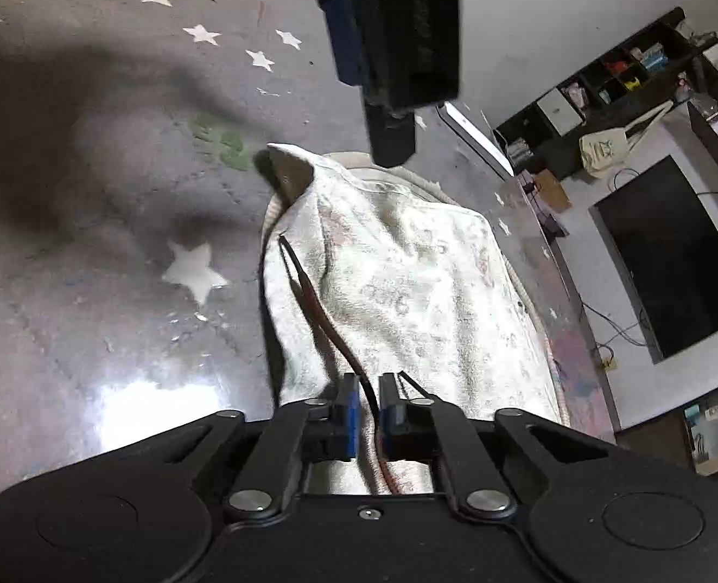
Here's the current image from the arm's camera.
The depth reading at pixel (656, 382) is 172 cm.
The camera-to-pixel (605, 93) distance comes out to 190 cm.
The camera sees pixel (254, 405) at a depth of 14 cm.
